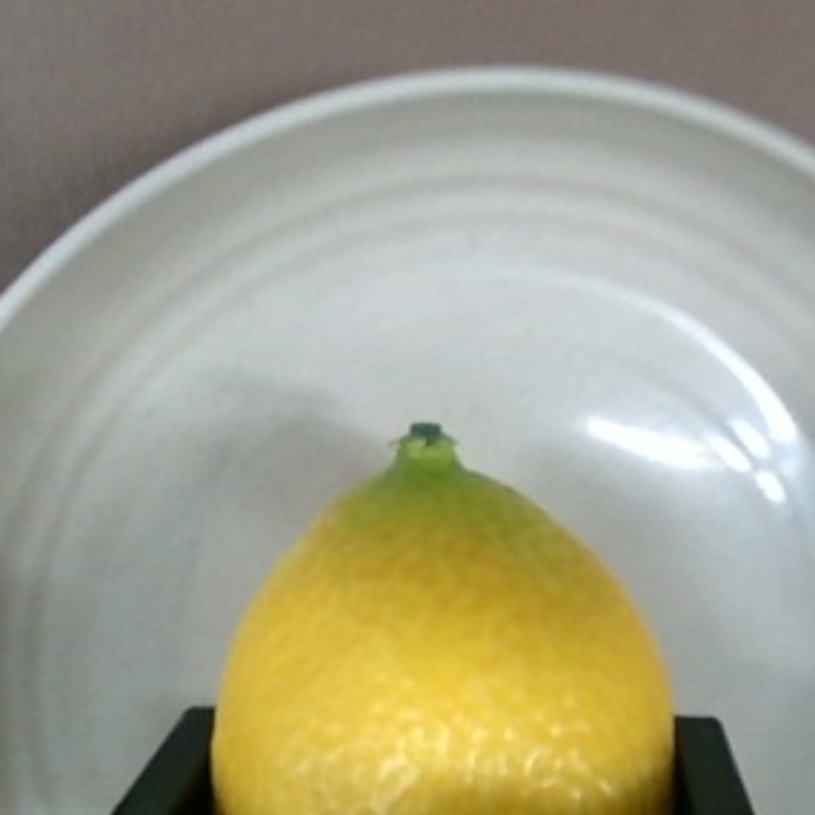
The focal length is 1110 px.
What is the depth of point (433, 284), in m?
0.179
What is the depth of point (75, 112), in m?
0.177
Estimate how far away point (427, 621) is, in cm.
13.4
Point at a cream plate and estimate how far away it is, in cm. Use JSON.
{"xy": [667, 324], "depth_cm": 18.6}
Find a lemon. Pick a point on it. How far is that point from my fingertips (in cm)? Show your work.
Where the fingertips would meet: pixel (451, 797), depth: about 16.4 cm
Lemon: pixel (444, 722), depth: about 12.7 cm
Ahead = object depth - fingertip depth = 12.7 - 16.4 = -3.7 cm
Right of the fingertips: about 0.2 cm
Down from the fingertips: about -2.3 cm
Total distance = sqrt(ahead^2 + right^2 + down^2) = sqrt((-3.7)^2 + 0.2^2 + (-2.3)^2) = 4.4 cm
